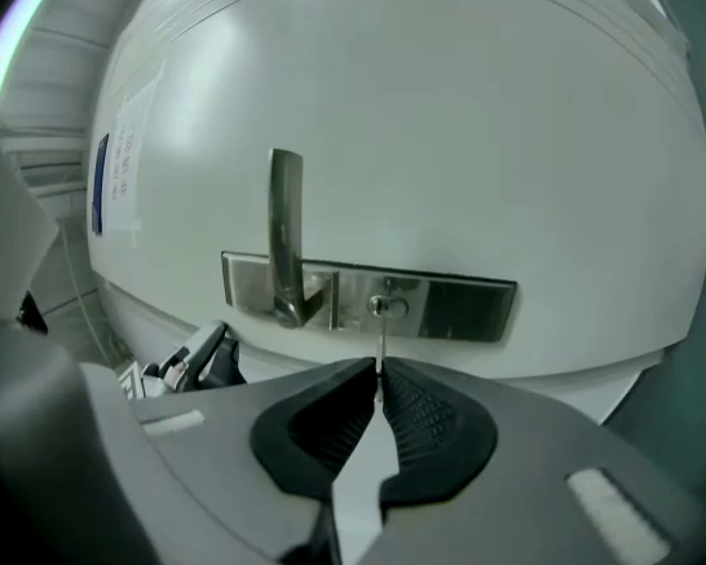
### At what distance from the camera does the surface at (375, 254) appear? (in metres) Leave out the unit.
0.171

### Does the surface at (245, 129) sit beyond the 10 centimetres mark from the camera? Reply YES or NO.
YES

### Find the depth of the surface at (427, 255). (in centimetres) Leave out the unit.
16.1

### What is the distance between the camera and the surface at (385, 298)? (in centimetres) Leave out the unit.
17.9

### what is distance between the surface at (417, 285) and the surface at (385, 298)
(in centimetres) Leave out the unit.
3.1

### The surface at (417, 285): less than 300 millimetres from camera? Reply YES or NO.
YES

